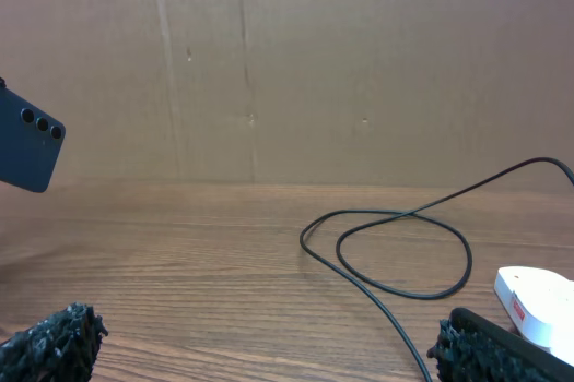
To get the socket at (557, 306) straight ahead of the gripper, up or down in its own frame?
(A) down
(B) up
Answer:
(A)
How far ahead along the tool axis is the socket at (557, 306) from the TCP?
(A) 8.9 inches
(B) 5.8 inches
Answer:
(B)
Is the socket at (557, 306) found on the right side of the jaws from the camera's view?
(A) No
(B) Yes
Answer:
(B)
